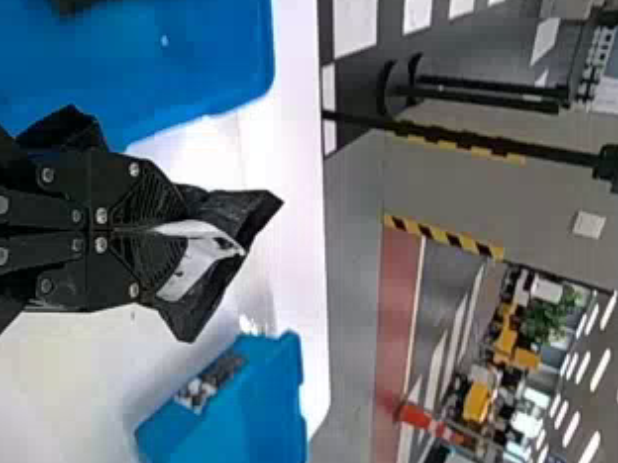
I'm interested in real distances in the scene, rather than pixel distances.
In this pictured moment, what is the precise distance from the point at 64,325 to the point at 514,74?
576.9 centimetres

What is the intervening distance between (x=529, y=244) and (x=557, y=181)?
396 millimetres

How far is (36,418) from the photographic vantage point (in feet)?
1.233

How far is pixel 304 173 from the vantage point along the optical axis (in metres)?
0.600

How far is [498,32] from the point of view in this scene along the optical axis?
3.991m

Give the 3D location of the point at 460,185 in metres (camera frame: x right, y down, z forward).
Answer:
(0.875, -0.269, 2.440)

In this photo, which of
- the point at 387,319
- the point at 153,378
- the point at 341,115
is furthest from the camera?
the point at 387,319

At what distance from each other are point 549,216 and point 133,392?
2308mm

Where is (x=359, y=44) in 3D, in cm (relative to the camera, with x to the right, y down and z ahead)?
(24.7, -91.0, 206.4)

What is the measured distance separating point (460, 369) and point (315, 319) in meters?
7.865

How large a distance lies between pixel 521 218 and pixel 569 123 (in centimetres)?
63.6

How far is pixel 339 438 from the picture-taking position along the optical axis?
348.8cm

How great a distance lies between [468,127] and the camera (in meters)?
2.399

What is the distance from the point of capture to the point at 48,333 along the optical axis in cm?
36.4

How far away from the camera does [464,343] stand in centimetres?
721.6

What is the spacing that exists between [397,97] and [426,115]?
0.726ft

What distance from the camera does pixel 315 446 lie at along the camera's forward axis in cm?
313.9

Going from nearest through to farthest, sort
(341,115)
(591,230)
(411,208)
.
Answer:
1. (341,115)
2. (591,230)
3. (411,208)

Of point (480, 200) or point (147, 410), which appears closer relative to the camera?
point (147, 410)

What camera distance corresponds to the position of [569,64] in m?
8.802

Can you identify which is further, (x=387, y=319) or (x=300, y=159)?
(x=387, y=319)

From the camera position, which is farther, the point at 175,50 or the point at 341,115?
the point at 341,115

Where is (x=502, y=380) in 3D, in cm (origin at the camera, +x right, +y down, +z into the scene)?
(395.1, 306.0, 860.2)
